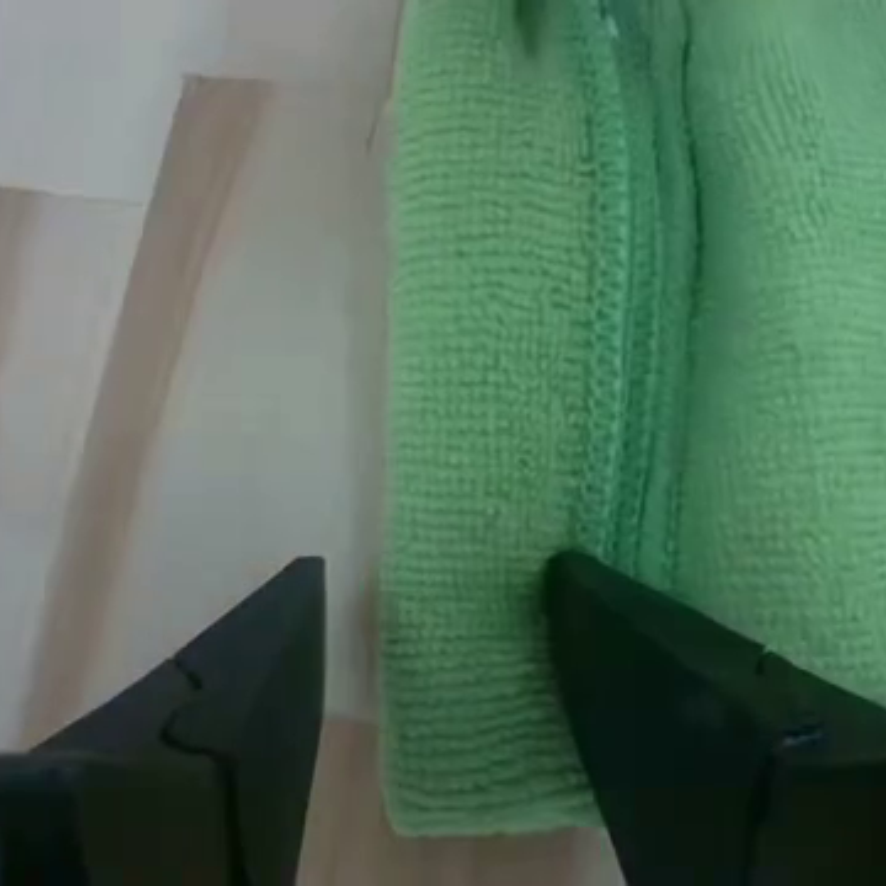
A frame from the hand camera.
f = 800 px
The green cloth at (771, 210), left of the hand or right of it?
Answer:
Right
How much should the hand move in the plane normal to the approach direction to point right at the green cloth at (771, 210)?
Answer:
Right: 1.9 inches and up: 1.9 inches
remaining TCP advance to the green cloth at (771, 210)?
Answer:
About 0.8 inches
